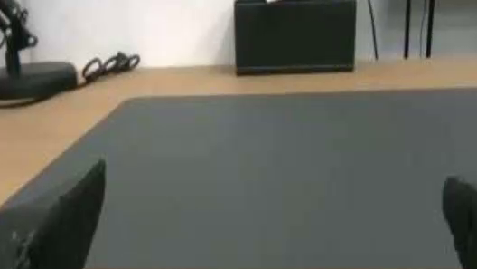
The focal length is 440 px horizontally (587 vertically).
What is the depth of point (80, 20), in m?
0.890
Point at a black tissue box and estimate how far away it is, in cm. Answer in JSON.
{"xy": [294, 35], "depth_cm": 74.2}
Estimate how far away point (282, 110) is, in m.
0.556
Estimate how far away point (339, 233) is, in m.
0.300
